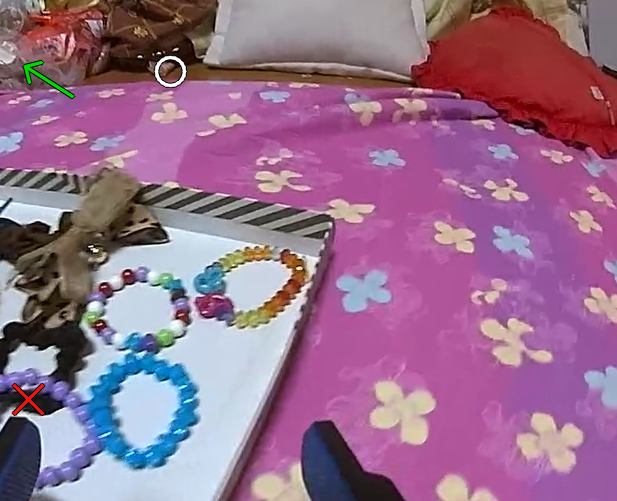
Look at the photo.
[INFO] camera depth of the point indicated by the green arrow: 758 mm
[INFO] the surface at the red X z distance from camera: 212 mm
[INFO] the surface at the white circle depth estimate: 833 mm
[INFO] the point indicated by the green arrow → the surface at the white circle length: 288 mm
